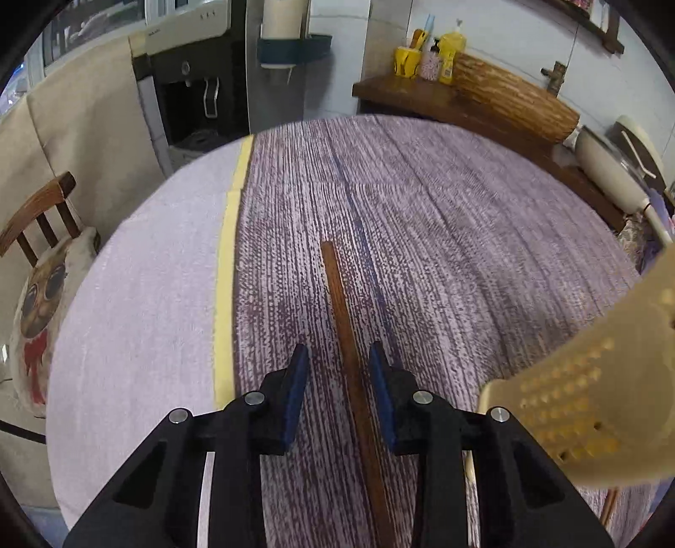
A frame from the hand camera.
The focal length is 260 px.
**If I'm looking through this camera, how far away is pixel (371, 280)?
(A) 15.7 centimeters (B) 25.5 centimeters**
A

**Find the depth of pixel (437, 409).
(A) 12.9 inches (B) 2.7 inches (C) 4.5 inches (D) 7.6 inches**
B

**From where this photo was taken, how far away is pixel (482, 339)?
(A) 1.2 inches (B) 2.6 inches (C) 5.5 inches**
C

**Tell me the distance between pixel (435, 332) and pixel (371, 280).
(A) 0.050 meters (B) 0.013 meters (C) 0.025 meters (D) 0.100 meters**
A

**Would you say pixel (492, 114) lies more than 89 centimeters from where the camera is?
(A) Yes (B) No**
B

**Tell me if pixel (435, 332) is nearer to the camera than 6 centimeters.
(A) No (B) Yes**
A

